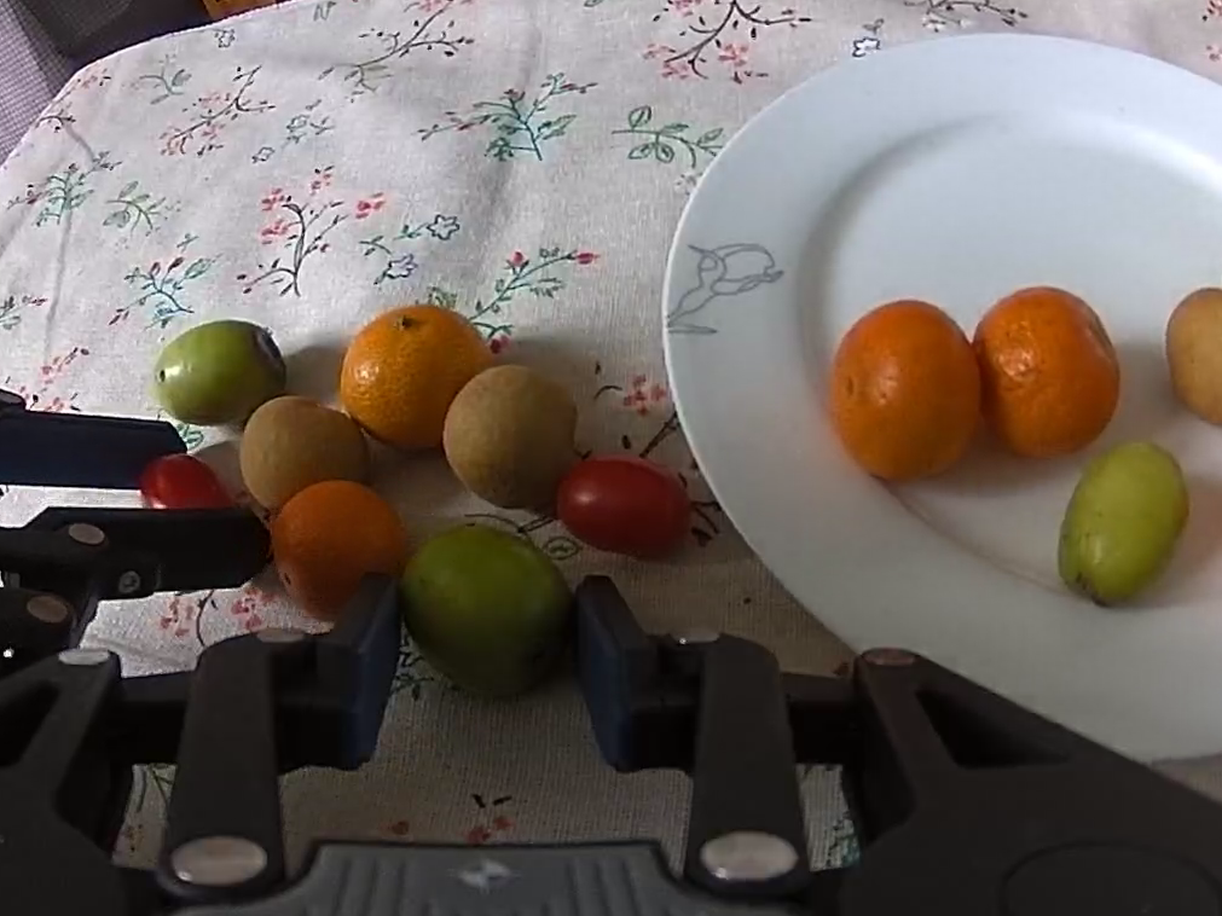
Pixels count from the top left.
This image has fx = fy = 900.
(1) The red tomato located at (618, 502) — real length?
Solution: 26 mm
(2) In the real world, how wide is the red tomato located at (618, 502)?
[A] 19 mm
[B] 128 mm
[C] 67 mm
[D] 35 mm
Solution: [A]
(3) What's the z-distance of the red tomato located at (618, 502) from the camera?
[A] 106 mm
[B] 171 mm
Solution: [B]
(4) Quick check: how far is the smooth white plate located at (961, 169) from the small orange located at (901, 371)?
[A] 97 mm
[B] 197 mm
[C] 138 mm
[D] 68 mm
Solution: [A]
(5) Which one's nearer, the green fruit located at (1122, 529) or the smooth white plate?
[A] the green fruit
[B] the smooth white plate
Solution: [A]
